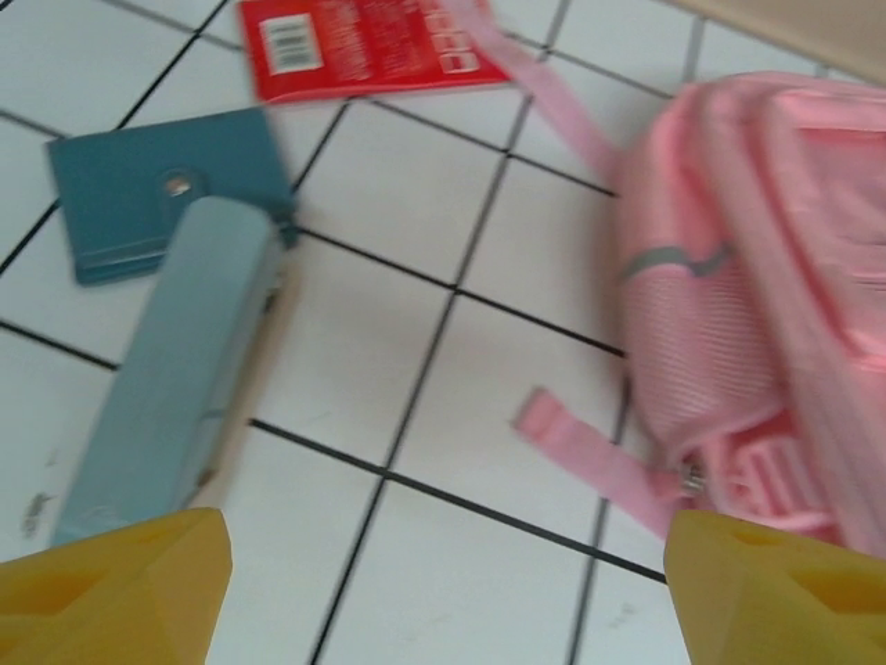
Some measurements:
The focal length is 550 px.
### how much do we shift the wrist sideways to center the fingers on the long pale blue case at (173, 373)
My estimate is 9.4 centimeters left.

### As the gripper's camera sees it, which way, up or down, to aim at the red booklet?
Direction: up.

### Is the loose pink strap less than 8 centimeters from the gripper's fingertips?
no

### Still short of the long pale blue case after the jaws advance 13 centimeters straight ahead?
no

### Are my fingertips within 40 centimeters of the bag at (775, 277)?
yes

### How far does the hand have to reach forward to get level with the red booklet?
I'd say 30.9 centimeters.

### For alignment with the red booklet, what lateral step should the arm take?
It's 4.8 centimeters left.

### Which way, up or down in the wrist camera picture, should the jaws move so they point straight at the teal snap wallet?
Up.

